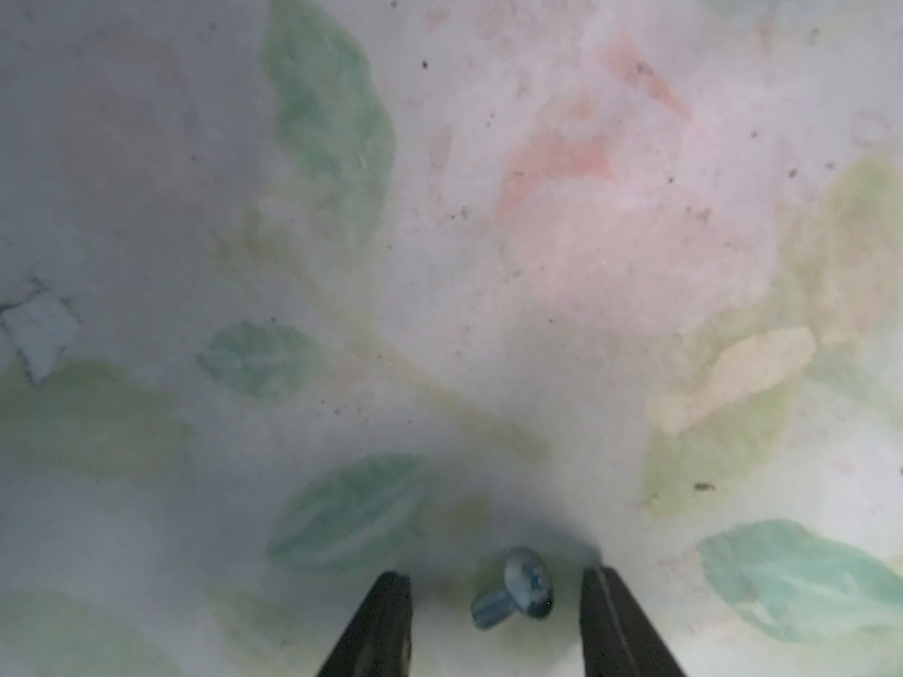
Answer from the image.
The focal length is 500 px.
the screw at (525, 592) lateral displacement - Right 0.005 m.
